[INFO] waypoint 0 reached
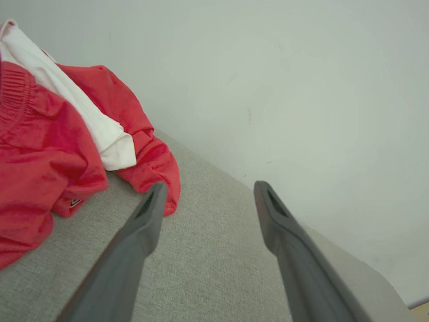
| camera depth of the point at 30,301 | 122 millimetres. |
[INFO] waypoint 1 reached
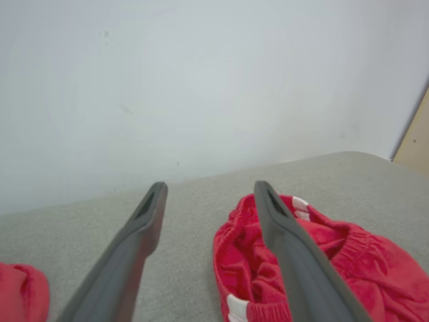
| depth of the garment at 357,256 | 167 millimetres. |
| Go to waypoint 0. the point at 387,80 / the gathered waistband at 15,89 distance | 744 millimetres. |
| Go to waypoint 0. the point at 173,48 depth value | 534 millimetres. |
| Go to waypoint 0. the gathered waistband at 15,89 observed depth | 131 millimetres. |
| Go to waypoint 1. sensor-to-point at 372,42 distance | 775 millimetres. |
